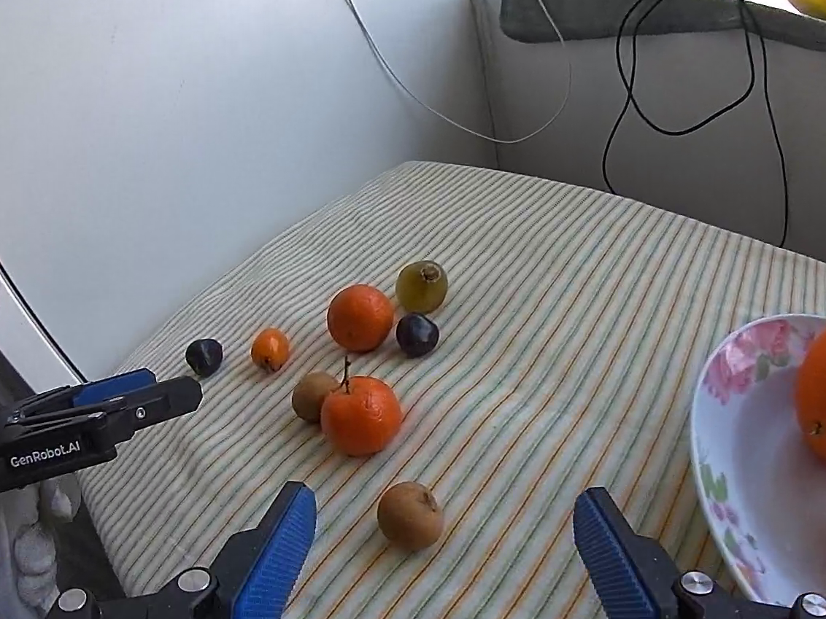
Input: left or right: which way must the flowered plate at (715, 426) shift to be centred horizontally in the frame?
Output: left
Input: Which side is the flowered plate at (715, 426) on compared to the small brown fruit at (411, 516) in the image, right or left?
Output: right
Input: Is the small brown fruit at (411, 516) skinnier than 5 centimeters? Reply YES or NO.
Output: YES
